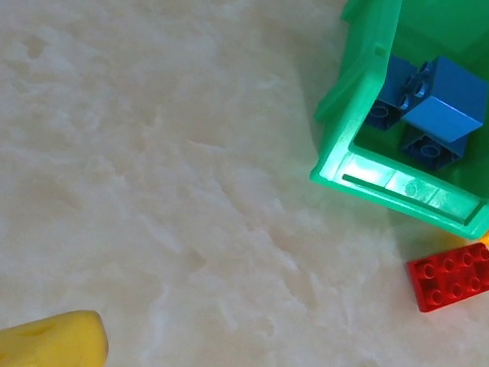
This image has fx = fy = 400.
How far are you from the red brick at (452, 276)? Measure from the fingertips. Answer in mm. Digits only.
187
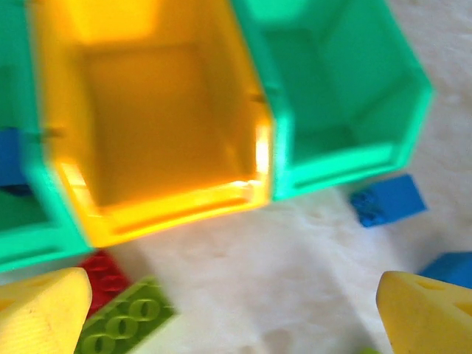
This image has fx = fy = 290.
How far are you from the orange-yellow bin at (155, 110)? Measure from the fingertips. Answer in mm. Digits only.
186
